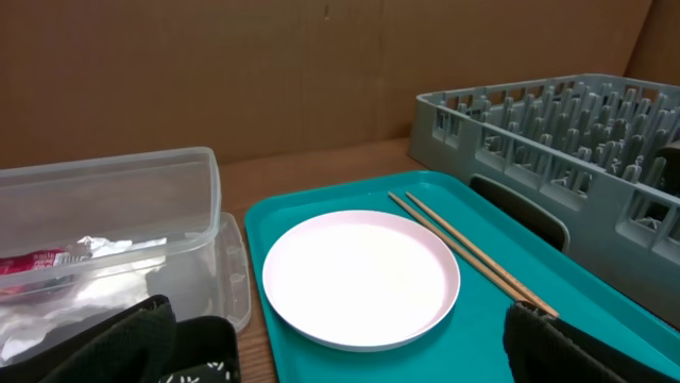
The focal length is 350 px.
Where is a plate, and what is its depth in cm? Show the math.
Position in the image: (362, 275)
Endpoints: (262, 281), (459, 281)
Span in pixels = 459 - 262 = 197 px
Physical span ≈ 18.2 cm
Distance = focal length * physical span / span in pixels = 350 * 18.2 / 197 = 32.3 cm
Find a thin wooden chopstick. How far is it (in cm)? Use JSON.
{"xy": [496, 267], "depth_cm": 35.1}
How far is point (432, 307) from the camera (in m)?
0.305
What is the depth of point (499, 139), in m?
0.446
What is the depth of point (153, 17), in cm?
46.9
